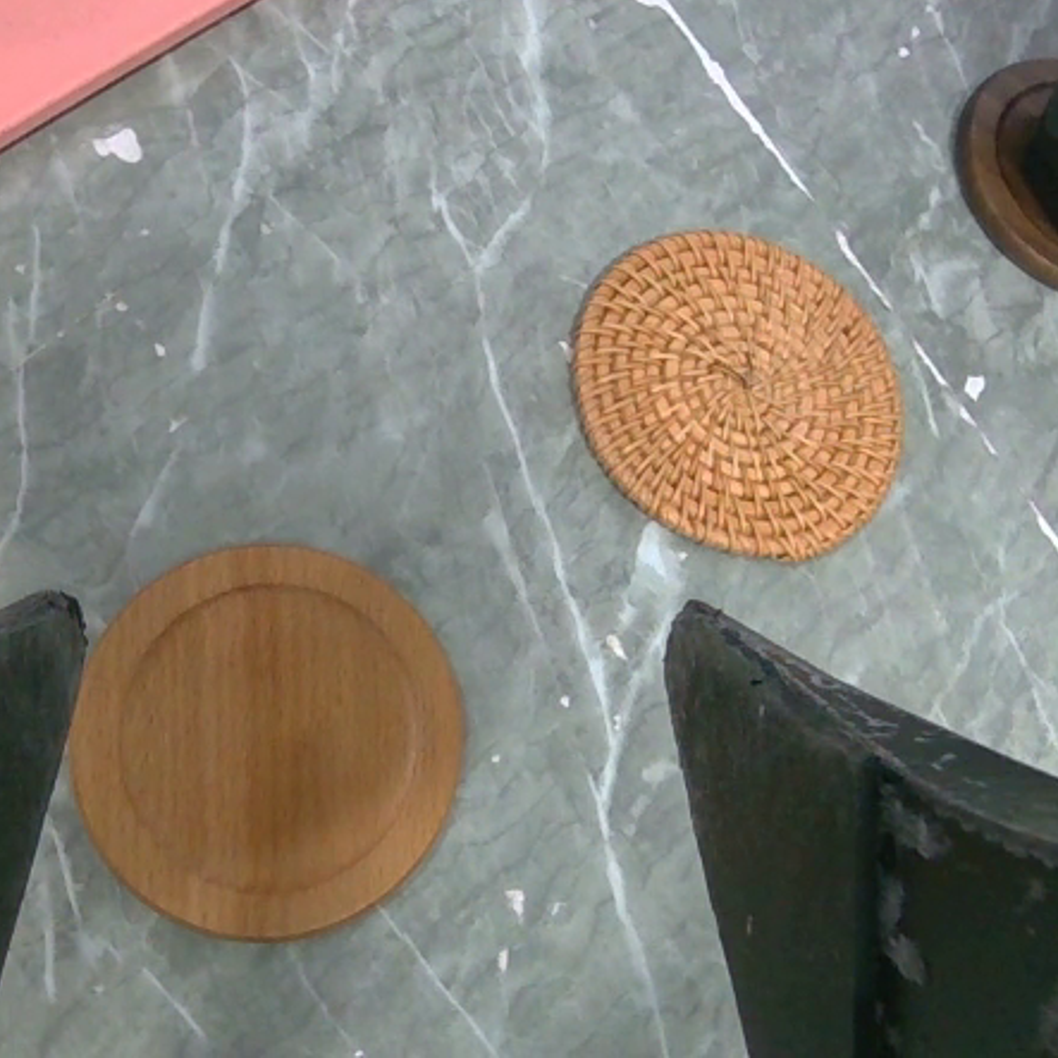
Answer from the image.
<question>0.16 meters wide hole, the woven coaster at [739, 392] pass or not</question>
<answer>yes</answer>
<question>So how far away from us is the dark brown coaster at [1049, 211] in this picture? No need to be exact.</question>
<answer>~0.33 meters</answer>
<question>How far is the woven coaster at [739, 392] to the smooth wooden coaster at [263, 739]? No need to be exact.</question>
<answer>~0.16 meters</answer>
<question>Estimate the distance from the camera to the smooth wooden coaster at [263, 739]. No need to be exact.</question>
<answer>~0.24 meters</answer>
